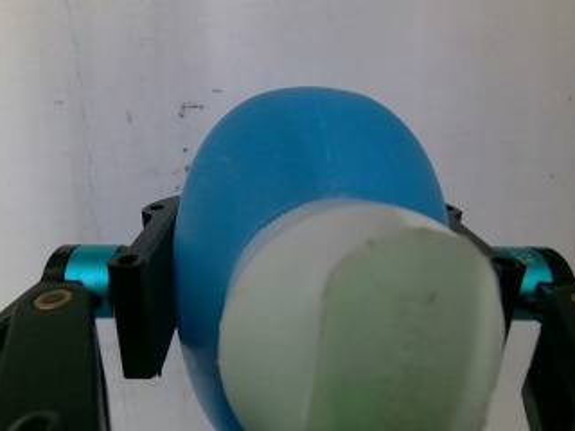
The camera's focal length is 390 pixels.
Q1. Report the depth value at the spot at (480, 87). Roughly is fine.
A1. 239 mm

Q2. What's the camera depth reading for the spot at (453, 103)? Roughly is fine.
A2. 238 mm

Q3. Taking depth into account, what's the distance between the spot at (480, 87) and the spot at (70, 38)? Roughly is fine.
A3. 237 mm

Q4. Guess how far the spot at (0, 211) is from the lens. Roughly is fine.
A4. 211 mm

